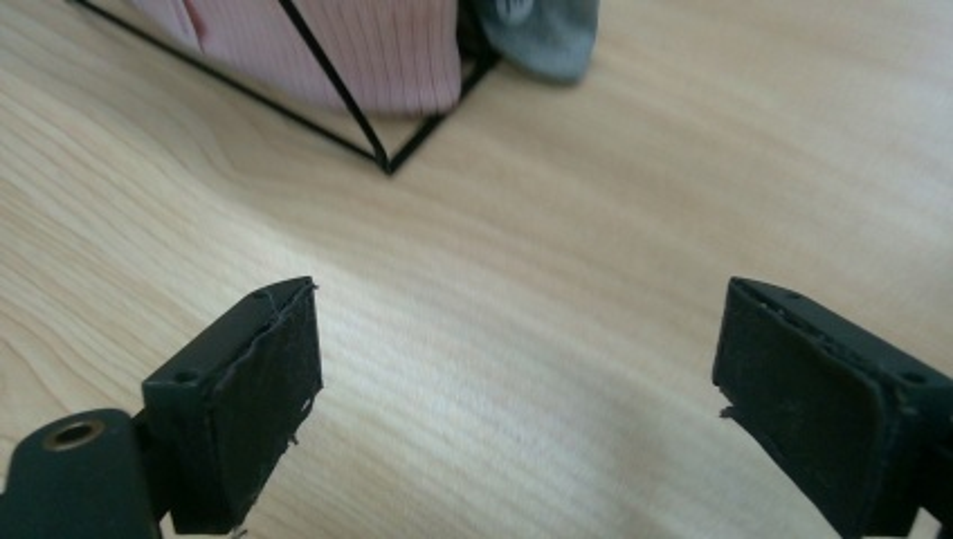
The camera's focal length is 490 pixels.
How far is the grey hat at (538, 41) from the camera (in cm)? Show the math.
Physical size ~ 4.0 cm
Edges: (491, 41), (594, 41)
Size in pixels = 594 - 491 = 103 px
Distance = focal length * physical size / size in pixels = 490 * 4.0 / 103 = 19.0 cm
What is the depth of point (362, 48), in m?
0.156
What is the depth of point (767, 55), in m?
0.194
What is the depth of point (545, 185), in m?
0.166
